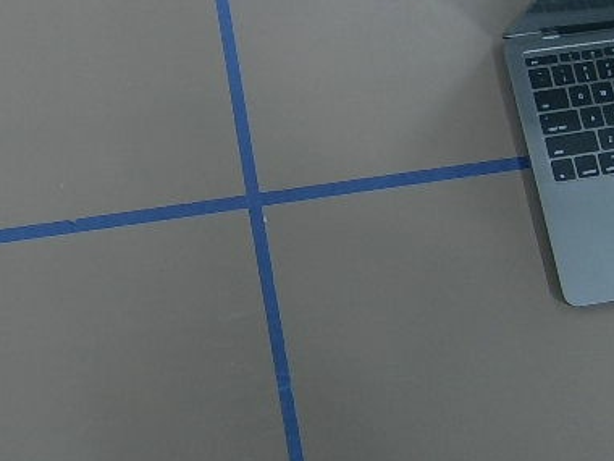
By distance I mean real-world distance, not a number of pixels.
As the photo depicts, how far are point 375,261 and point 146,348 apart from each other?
0.590ft

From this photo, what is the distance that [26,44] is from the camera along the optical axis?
0.545m

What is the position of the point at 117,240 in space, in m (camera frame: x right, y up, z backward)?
(-0.138, -0.007, -0.538)

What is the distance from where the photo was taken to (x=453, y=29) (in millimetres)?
604

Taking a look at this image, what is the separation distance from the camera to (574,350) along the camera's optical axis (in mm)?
584

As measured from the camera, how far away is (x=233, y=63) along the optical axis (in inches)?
22.46

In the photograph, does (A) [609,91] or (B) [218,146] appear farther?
(A) [609,91]

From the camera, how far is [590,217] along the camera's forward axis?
1.950 feet

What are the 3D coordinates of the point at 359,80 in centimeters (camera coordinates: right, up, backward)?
(4.1, 11.7, -58.5)

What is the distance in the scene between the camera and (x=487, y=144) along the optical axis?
595 millimetres

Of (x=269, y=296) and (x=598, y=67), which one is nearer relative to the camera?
(x=269, y=296)

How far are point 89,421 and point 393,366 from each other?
0.720 feet

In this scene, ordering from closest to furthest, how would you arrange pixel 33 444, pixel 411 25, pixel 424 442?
pixel 33 444, pixel 424 442, pixel 411 25

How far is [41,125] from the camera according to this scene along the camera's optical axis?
1.768ft

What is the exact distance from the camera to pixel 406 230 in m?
0.575

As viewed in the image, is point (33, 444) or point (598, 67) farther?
point (598, 67)

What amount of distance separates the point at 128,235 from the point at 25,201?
3.13 inches

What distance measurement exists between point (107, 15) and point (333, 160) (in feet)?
0.680

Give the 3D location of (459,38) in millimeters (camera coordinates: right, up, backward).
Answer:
(121, 153, -604)

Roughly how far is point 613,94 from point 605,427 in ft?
0.832

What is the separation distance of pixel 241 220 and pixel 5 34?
0.229 m

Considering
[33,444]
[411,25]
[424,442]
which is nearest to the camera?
[33,444]

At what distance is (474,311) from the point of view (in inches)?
22.65
